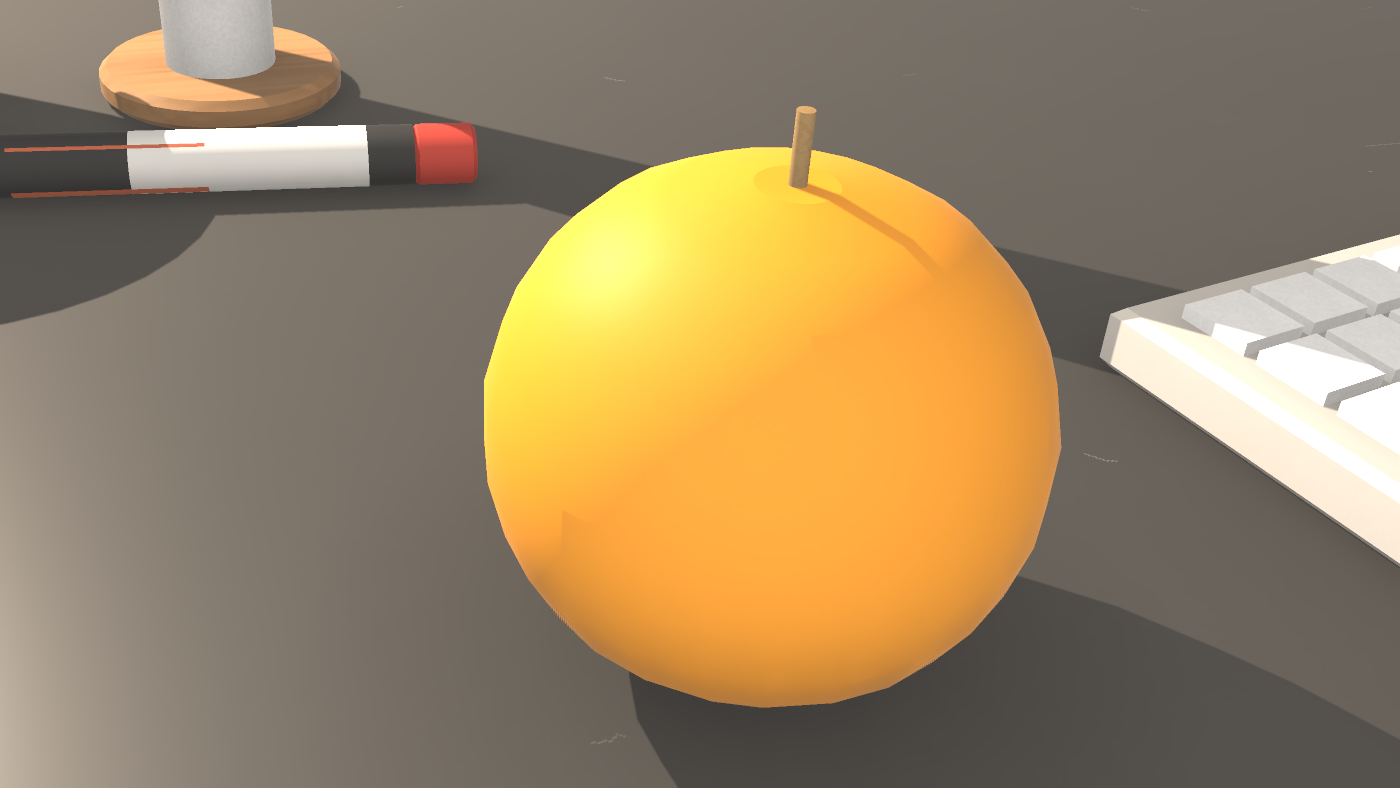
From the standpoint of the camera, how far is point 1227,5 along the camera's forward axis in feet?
1.720

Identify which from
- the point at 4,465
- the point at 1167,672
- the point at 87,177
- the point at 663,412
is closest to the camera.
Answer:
the point at 663,412

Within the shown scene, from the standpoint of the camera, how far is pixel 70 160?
0.331 metres

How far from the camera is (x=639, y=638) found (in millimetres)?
192

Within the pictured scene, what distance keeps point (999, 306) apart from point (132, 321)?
18.1cm

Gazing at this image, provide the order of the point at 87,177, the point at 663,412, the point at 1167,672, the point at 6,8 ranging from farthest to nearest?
the point at 6,8 > the point at 87,177 > the point at 1167,672 > the point at 663,412

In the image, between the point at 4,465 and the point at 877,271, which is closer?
the point at 877,271

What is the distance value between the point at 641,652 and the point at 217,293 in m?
0.155

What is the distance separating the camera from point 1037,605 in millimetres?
245

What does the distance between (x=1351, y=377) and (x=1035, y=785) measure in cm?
11.5

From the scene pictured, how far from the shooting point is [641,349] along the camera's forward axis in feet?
0.596

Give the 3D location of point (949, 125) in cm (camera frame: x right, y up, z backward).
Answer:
(6.8, 7.3, -41.3)

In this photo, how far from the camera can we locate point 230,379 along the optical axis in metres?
0.282

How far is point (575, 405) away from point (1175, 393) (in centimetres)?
15.2

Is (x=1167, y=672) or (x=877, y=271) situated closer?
(x=877, y=271)

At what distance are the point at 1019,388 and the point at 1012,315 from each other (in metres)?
0.010

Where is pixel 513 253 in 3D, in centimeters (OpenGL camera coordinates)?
(-4.1, 3.1, -33.3)

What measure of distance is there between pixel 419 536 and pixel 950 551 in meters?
0.099

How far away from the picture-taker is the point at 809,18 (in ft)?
1.573

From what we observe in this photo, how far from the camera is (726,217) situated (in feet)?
0.623

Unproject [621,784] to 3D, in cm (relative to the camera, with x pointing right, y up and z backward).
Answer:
(-1.1, -5.3, -20.6)

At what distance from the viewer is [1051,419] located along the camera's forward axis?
19.9cm

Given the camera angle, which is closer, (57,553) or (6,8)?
(57,553)
